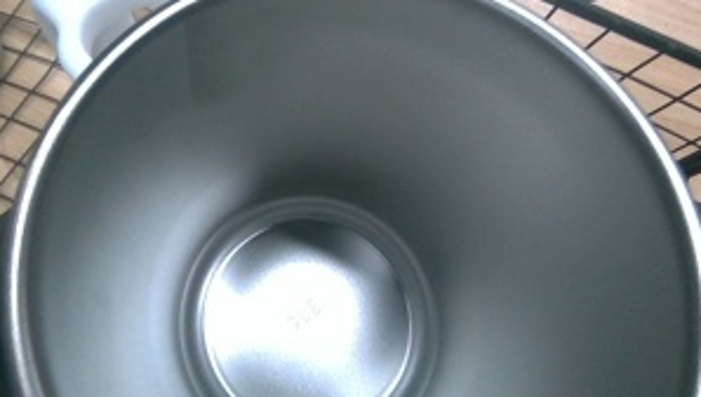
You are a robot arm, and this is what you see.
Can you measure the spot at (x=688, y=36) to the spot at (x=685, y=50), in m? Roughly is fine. 0.13 meters
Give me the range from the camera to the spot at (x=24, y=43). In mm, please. 175 millimeters
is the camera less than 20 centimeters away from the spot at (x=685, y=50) yes
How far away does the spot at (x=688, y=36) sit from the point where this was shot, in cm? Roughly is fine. 22 centimeters
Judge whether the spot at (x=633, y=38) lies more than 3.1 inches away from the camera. yes
